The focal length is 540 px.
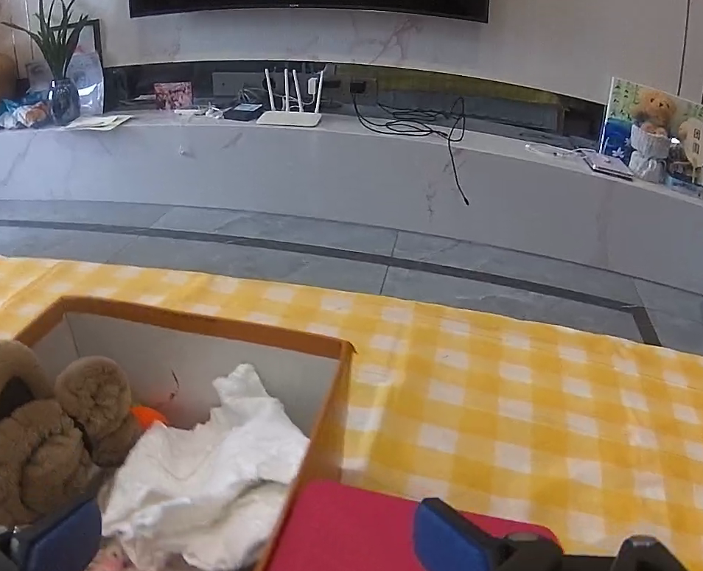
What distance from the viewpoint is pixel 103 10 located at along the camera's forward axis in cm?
170.1

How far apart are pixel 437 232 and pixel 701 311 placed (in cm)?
86.4

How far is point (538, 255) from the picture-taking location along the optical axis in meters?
1.61

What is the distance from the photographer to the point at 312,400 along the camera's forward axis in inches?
12.95

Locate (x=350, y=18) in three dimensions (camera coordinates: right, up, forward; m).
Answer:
(0.026, 0.849, 1.615)

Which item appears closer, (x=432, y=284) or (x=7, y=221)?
(x=432, y=284)

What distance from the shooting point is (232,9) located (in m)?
1.65

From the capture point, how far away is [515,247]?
1614 millimetres

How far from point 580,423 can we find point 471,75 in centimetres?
145.9

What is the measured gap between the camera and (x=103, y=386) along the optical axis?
0.28m

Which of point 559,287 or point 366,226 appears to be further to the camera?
point 366,226

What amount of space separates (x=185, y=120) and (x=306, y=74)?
0.41 meters

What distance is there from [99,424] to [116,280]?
324 millimetres

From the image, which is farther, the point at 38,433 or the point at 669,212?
the point at 669,212

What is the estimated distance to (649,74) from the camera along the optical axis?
1498 millimetres

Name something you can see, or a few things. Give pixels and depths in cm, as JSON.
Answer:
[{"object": "red block", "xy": [376, 553], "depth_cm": 18.6}]

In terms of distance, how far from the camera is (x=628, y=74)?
1517 millimetres

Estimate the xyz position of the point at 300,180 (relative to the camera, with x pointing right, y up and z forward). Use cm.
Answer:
(-14.7, 31.8, 165.2)
